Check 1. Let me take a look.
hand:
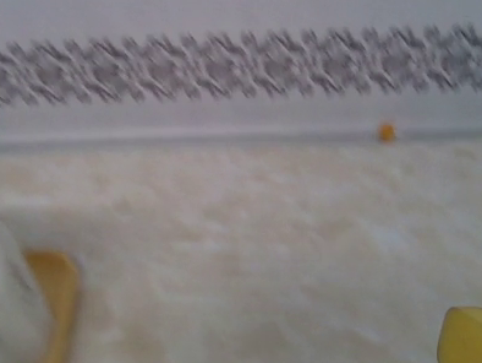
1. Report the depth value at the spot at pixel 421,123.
54.2 cm
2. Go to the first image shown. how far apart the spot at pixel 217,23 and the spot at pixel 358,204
21.6 cm
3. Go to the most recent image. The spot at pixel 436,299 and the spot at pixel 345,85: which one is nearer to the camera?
the spot at pixel 436,299
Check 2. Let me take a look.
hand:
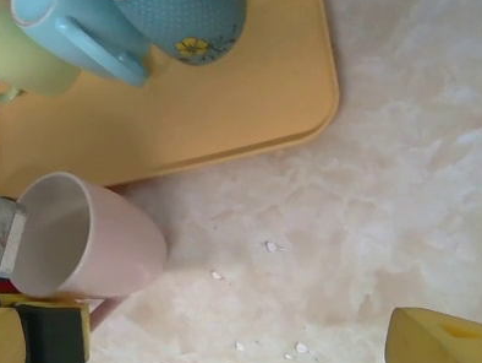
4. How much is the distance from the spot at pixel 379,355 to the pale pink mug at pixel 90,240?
20.1 cm
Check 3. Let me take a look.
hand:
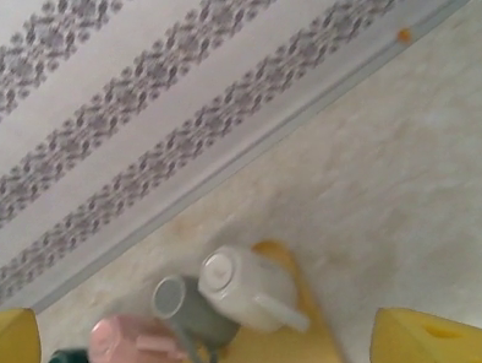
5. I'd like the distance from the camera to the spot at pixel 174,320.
57.3 cm
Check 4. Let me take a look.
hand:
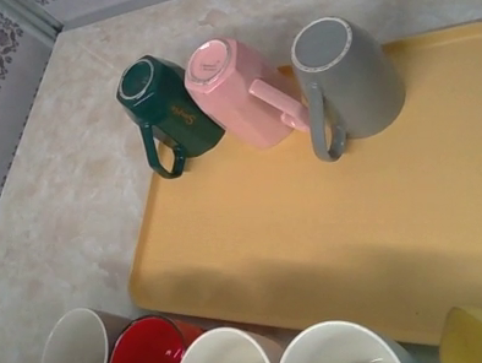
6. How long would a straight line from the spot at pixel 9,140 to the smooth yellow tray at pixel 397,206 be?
70.2 cm
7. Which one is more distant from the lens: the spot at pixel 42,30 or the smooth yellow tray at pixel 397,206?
the spot at pixel 42,30
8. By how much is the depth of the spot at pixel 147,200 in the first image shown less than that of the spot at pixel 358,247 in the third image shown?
15.4 cm
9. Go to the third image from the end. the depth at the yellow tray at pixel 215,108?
39.7 cm
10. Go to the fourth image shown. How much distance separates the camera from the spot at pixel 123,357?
41.8 cm
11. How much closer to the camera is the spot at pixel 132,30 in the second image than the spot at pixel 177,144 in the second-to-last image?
34.9 cm
